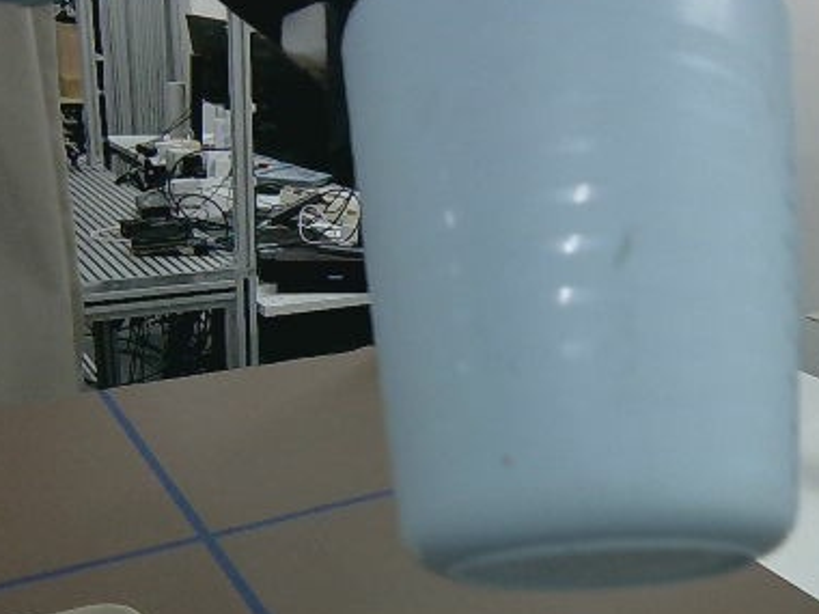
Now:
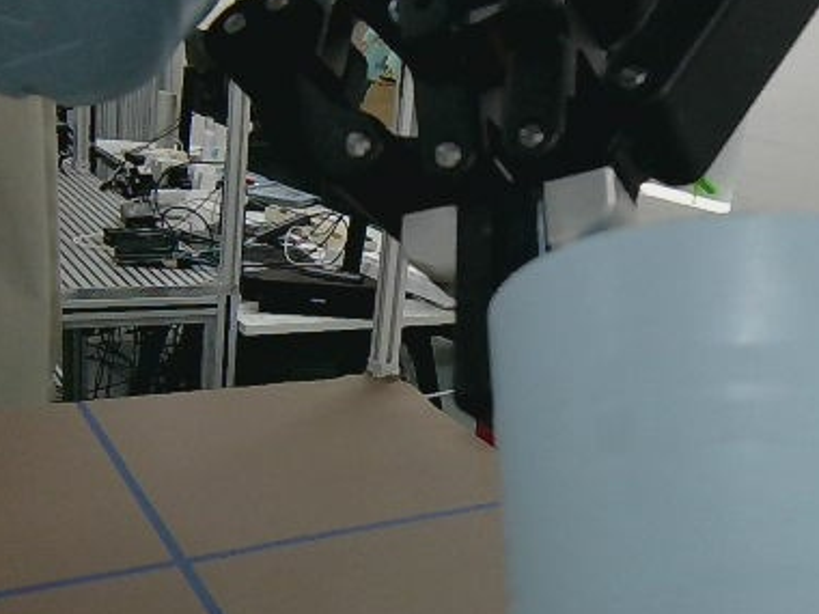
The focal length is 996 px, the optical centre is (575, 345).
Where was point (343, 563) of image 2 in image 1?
[364, 528]
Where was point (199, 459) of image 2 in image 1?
[219, 438]
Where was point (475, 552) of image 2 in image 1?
hidden
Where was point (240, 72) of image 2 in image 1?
moved
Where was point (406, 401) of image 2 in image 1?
hidden
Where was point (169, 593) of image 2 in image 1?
[193, 567]
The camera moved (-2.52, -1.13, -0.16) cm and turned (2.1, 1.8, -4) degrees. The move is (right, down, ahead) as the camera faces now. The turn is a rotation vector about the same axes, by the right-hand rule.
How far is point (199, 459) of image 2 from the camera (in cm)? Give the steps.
Same point in image 1: (219, 438)
Lens distortion: small
Corrected for the turn = (219, 438) rotated by (-2.1, -1.8, 4) degrees = (175, 450)
Shift in x = 175 - 199 = -24 px
Pixels from centre = 175 - 575 = -400 px
Depth = (focal length * move right - pixels from centre * move ahead) / shift = (996 * (-2.52) - (-400) * (-0.16)) / (-24) = (-2509.92 - 64) / (-24) = -2573.92 / (-24) = 107.2 cm
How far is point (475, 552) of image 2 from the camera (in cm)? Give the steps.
Same point in image 1: hidden, so can't triangulate
Depth ≈ 95.2 cm
